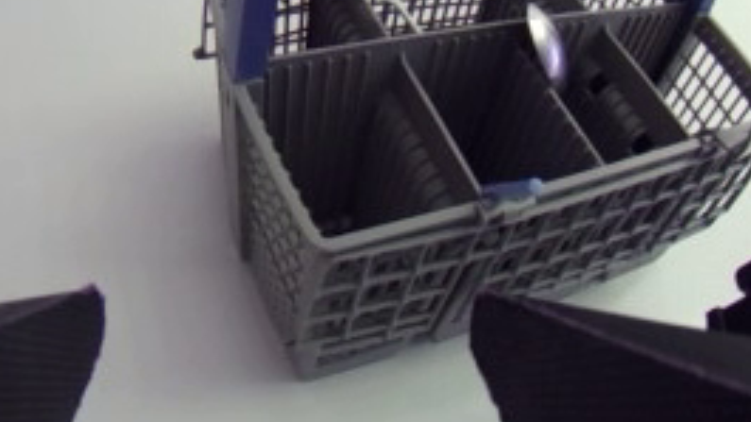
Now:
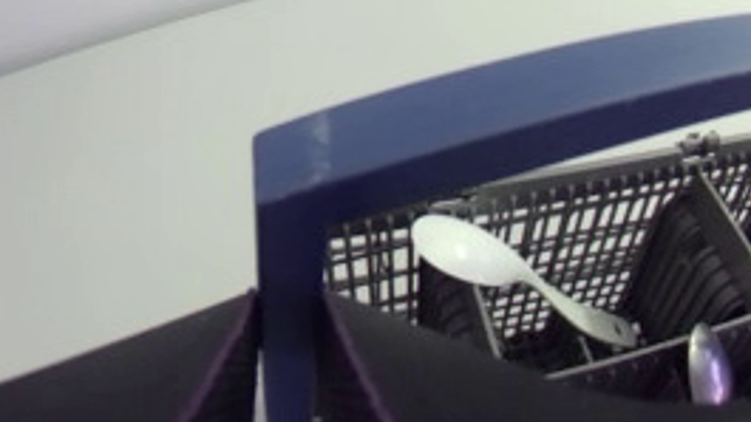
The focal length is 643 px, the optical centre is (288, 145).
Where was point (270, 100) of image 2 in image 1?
out of view
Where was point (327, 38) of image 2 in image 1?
out of view
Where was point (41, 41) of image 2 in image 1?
out of view
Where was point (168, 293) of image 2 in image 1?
hidden
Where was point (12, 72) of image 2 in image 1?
out of view
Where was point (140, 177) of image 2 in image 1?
out of view
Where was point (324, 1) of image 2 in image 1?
out of view
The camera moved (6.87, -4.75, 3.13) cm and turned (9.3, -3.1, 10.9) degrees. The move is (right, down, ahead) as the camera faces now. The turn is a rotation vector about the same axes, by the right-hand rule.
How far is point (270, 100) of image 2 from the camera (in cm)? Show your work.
In image 1: out of view, so can't triangulate
Depth ≈ 45.4 cm
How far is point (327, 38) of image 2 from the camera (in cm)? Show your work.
In image 1: out of view, so can't triangulate
Depth ≈ 50.7 cm
